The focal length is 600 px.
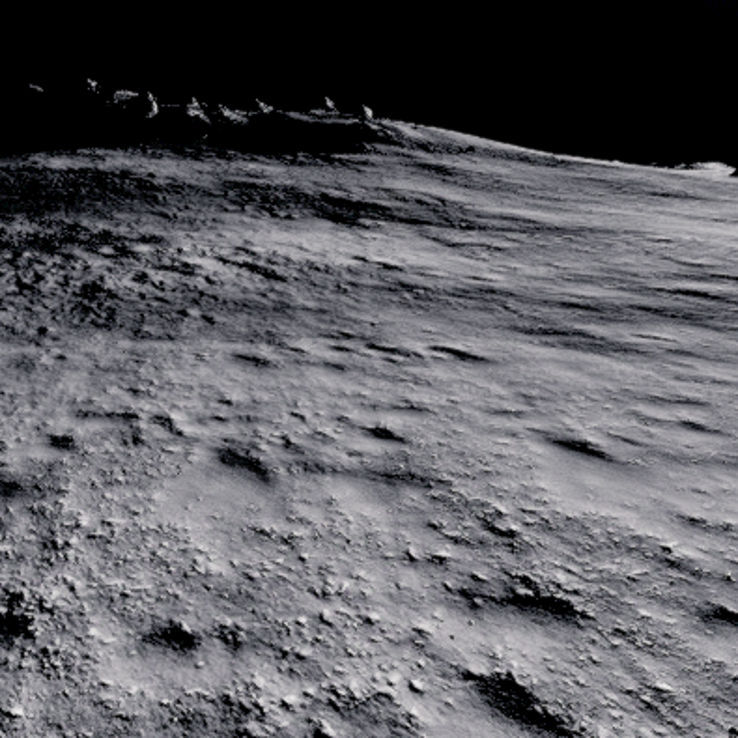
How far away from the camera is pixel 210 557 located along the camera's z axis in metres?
5.18

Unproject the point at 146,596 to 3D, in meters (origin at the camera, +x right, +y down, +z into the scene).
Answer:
(-1.78, 1.80, 4.64)

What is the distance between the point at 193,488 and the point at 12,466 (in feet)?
7.53

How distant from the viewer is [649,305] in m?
16.3

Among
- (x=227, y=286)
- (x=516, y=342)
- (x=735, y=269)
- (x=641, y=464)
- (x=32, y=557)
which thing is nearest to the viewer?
(x=32, y=557)

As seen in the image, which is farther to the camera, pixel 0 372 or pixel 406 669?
pixel 0 372

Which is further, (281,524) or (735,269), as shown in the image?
(735,269)

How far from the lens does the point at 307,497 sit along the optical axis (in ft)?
20.5

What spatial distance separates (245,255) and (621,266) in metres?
13.1

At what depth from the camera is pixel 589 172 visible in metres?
63.4

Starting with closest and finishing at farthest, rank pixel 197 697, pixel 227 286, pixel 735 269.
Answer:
pixel 197 697 < pixel 227 286 < pixel 735 269

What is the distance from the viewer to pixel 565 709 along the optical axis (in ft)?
13.3

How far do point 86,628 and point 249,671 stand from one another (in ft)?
4.25

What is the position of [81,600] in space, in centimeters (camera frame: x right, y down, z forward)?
(-229, 183, 454)

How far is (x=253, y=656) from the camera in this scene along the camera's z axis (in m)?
4.18

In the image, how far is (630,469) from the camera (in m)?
7.31

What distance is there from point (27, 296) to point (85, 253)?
6.42 m

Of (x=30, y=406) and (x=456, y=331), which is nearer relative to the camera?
(x=30, y=406)

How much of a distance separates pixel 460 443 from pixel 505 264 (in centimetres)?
1533

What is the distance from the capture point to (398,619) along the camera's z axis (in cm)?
466

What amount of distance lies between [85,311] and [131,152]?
41.8 meters

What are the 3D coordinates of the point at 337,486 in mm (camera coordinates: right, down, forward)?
(-380, 1245, 6517)

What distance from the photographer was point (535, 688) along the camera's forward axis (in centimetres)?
417
